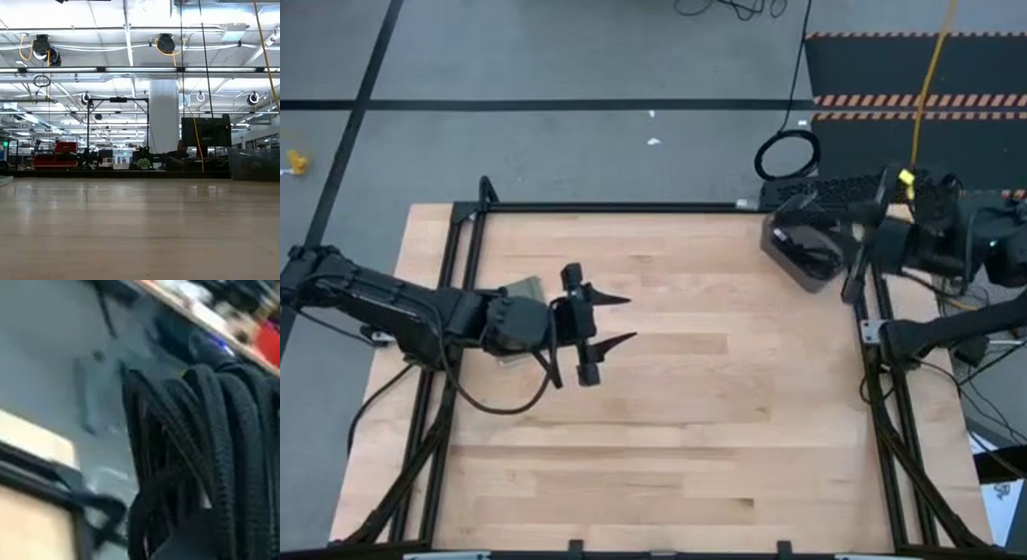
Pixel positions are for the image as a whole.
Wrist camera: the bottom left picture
The distance from the camera to point (x=252, y=296) is 2.93 meters.
The real-world distance between point (x=172, y=355) and point (x=147, y=284) is approximately 0.92 meters.
Taking depth into account, point (x=252, y=296) and point (x=27, y=282) are 1.57 meters apart.
Weighing point (x=172, y=355) against point (x=221, y=553) for camera distance, the nearer is point (x=221, y=553).
The distance separating point (x=176, y=284) and point (x=221, y=553) is roughly 2.73 meters.
Point (x=147, y=284) sits 2.56 meters from the camera.
